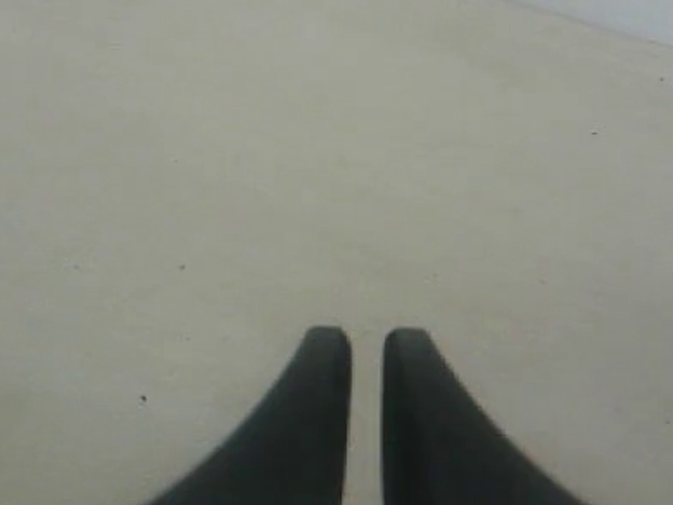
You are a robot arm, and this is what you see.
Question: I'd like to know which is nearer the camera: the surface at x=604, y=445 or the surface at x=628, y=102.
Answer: the surface at x=604, y=445

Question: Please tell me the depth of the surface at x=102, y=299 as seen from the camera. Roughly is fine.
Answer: ~38 centimetres

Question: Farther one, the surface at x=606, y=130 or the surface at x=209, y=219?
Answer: the surface at x=606, y=130

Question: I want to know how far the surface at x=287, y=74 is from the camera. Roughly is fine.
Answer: ~51 centimetres

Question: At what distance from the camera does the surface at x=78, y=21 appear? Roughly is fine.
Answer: ~53 centimetres

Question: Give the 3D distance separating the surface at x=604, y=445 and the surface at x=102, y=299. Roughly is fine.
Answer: ~22 centimetres

